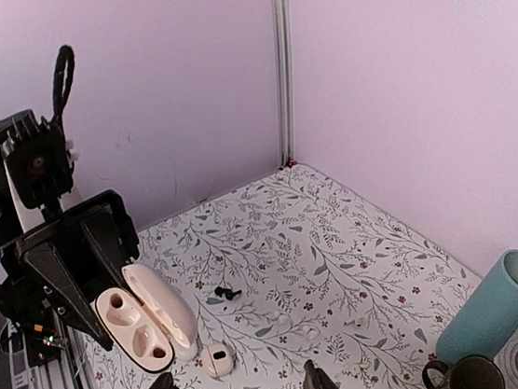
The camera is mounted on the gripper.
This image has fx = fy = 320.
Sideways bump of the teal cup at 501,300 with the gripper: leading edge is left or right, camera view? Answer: Right
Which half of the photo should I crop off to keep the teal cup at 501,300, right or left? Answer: Left
